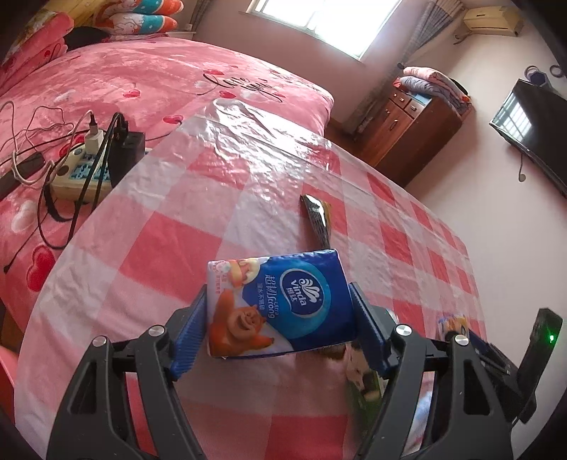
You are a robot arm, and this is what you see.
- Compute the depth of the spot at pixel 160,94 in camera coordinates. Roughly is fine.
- about 42 cm
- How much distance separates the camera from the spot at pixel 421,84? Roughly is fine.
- about 98 cm
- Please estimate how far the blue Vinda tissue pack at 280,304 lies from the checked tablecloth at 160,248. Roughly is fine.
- about 9 cm
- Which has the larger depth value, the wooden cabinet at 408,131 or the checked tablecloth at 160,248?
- the wooden cabinet
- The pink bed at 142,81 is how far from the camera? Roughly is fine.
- about 43 cm
